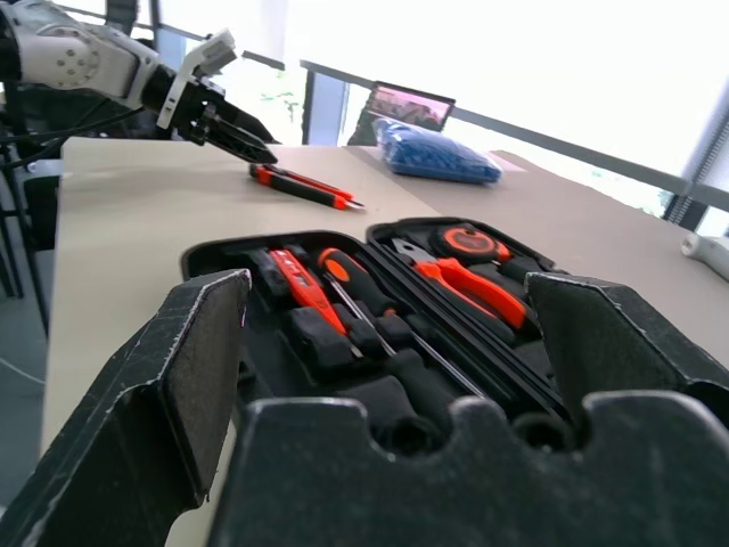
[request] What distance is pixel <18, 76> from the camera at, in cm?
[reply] Somewhere near 37.7 cm.
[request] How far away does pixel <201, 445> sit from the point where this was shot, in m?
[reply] Its depth is about 0.068 m.
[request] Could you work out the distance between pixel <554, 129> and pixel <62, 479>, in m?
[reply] Straight line: 1.010 m.
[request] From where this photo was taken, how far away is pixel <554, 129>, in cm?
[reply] It's 90.9 cm away.
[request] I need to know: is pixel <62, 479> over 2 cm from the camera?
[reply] Yes
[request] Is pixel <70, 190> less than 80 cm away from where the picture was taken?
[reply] Yes
